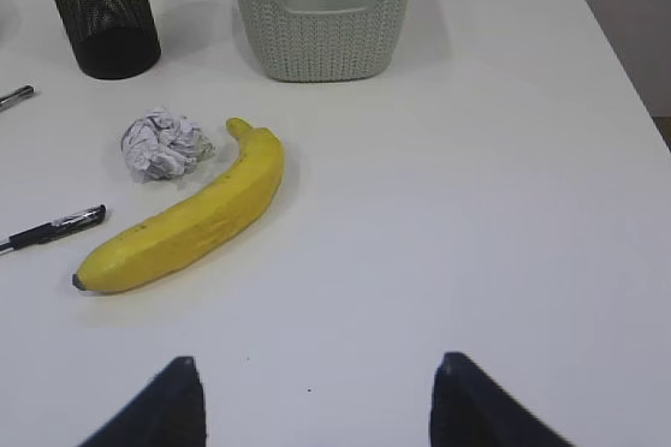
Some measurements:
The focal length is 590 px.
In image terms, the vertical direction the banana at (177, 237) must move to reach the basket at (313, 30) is up.
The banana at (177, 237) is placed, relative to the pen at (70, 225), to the right in this shot.
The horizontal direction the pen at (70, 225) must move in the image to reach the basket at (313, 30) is right.
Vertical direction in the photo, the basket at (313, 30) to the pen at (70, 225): down.
